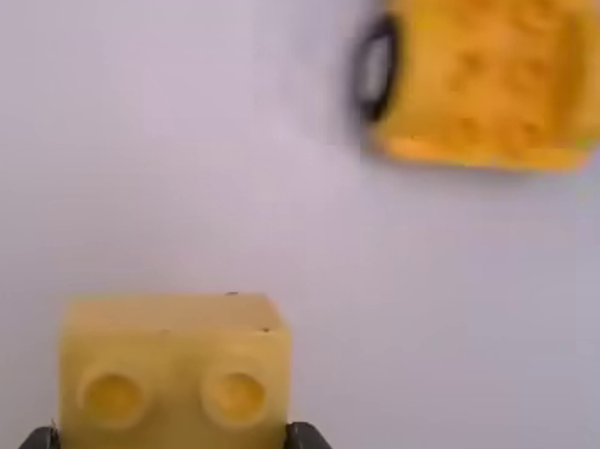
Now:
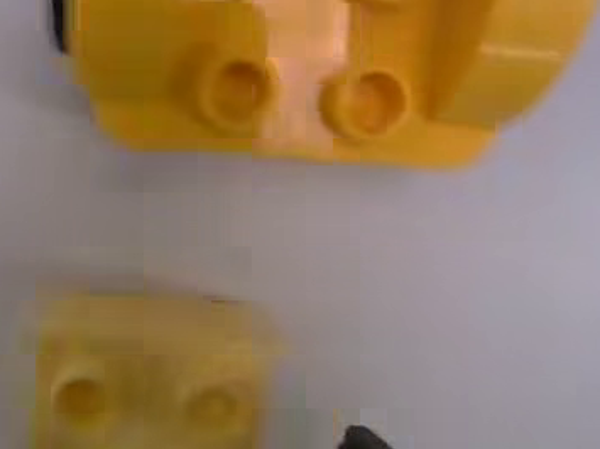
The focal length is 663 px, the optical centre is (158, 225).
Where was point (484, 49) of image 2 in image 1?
[576, 114]
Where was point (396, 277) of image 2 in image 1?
[527, 242]
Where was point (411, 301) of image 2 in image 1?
[536, 255]
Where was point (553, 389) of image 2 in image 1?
out of view
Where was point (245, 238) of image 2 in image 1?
[443, 219]
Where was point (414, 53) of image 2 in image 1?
[543, 114]
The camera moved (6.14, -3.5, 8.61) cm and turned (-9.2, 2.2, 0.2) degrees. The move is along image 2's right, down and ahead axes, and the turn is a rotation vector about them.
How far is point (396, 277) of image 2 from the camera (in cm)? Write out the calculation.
Match in image 1: (527, 242)
Lens distortion: small
Without the rotation = (527, 242) rotated by (9.2, -2.2, -0.2) degrees = (497, 134)
Shift in y = 134 - 277 = -143 px
Pixels from centre = 134 - 225 = -91 px
Depth = (focal length × move down - pixels from centre × move ahead) / shift = (663 × (-3.5) - (-91) × 8.61) / (-143) = (-2320.5 - (-783.51)) / (-143) = -1536.99 / (-143) = 10.7 cm
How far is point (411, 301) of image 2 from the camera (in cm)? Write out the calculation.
Match in image 1: (536, 255)
Lens distortion: small
Without the rotation = (536, 255) rotated by (9.2, -2.2, -0.2) degrees = (505, 147)
Shift in y = 147 - 301 = -154 px
Pixels from centre = 147 - 225 = -78 px
Depth = (focal length × move down - pixels from centre × move ahead) / shift = (663 × (-3.5) - (-78) × 8.61) / (-154) = (-2320.5 - (-671.58)) / (-154) = -1648.92 / (-154) = 10.7 cm
